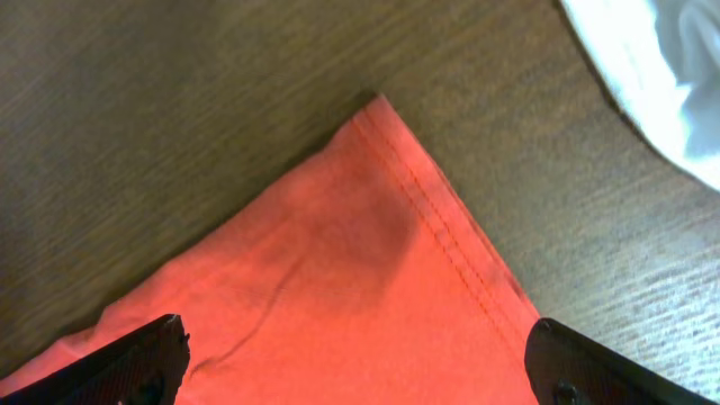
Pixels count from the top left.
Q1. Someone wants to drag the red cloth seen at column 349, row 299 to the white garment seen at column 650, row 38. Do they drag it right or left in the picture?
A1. right

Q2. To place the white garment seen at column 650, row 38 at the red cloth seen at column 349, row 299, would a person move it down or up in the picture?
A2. down

